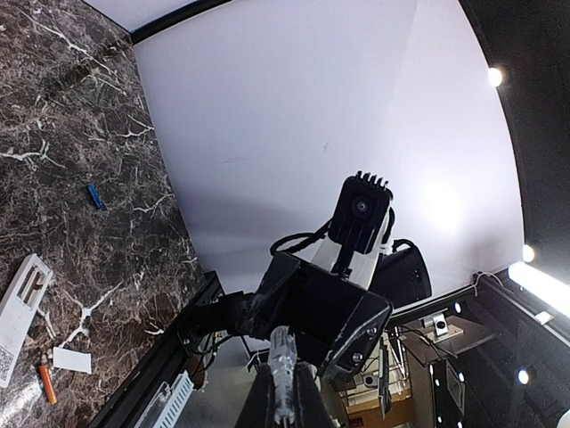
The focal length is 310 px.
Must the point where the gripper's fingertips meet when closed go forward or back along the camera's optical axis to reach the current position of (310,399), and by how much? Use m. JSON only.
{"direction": "back", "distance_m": 0.023}

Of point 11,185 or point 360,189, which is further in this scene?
point 11,185

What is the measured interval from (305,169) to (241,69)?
32.1 centimetres

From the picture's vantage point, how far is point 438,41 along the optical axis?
67.6 centimetres

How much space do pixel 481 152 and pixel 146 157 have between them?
0.865 meters

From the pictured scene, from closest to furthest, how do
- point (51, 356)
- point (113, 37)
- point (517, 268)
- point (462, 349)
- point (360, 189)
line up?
point (360, 189) < point (51, 356) < point (113, 37) < point (462, 349) < point (517, 268)

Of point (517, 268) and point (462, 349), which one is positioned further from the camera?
point (517, 268)

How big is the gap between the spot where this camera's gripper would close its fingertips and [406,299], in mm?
218

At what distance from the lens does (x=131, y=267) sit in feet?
1.540

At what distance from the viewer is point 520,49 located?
153.4 cm

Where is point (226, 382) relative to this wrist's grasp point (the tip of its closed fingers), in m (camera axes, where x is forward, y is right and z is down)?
(0.554, -0.123, 0.342)

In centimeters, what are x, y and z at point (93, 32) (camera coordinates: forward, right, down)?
(49.4, -39.4, -39.2)

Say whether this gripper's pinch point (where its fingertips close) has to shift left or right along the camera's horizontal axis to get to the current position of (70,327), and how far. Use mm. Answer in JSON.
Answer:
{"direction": "left", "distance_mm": 255}

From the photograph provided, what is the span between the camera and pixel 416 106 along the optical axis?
71.6cm

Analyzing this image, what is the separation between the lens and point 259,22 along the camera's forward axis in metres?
0.723

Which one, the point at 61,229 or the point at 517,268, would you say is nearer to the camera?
the point at 61,229

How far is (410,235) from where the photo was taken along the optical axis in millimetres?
767

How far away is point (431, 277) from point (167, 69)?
0.950 metres

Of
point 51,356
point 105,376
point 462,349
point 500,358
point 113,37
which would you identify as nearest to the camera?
point 51,356

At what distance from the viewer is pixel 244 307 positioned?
22.22 inches

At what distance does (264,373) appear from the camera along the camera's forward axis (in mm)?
83

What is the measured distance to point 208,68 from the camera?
755 millimetres

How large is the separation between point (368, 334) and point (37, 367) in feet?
1.079

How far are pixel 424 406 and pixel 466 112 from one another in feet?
18.856

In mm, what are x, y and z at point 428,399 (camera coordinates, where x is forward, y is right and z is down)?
(4446, 2791, 3397)

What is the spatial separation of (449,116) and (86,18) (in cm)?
91.5

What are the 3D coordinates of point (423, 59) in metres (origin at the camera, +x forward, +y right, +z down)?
(0.691, 0.397, -0.422)
